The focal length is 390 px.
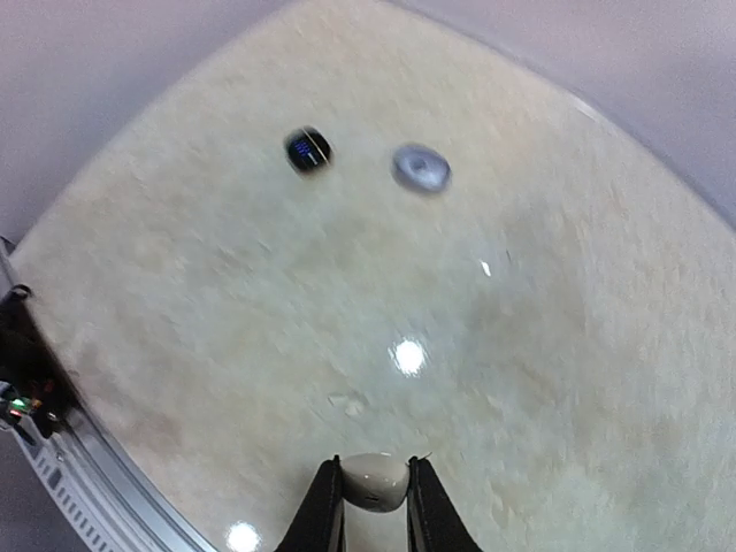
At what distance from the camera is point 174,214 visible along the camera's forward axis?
16.14 inches

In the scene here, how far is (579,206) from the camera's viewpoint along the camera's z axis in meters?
0.414

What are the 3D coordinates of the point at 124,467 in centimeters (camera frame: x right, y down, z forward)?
(-25.0, 19.7, 31.2)

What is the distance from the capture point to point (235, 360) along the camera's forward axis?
1.163 feet

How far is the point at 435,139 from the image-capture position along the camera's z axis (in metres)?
0.443

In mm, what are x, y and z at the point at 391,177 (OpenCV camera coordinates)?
(24, -107, 424)

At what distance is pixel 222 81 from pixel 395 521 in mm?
577

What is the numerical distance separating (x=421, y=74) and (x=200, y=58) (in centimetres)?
36.6

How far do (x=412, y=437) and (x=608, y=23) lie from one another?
21.67 inches

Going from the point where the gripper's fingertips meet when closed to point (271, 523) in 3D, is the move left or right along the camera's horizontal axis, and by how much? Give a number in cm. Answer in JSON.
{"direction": "left", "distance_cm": 9.1}

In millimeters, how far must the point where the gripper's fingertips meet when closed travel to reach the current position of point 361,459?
12

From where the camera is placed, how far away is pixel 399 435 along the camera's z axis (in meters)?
0.332

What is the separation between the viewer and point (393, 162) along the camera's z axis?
43.1cm

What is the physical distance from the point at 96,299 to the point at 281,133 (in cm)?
29.6

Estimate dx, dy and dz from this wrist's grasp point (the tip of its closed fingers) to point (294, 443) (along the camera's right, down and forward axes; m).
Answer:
(-0.069, 0.100, 0.235)

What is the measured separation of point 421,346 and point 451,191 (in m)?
0.174

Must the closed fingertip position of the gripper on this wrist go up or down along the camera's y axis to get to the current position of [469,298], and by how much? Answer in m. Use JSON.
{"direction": "up", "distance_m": 0.029}

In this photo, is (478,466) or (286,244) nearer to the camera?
(478,466)

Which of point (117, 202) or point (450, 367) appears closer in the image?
point (450, 367)

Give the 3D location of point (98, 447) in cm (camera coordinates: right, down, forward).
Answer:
(-28.6, 18.3, 31.7)

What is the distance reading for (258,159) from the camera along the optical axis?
434 millimetres

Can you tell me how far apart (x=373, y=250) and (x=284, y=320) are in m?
0.112

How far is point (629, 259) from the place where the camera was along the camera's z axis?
0.391 m

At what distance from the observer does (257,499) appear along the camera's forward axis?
0.309 m

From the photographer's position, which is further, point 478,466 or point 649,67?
point 649,67
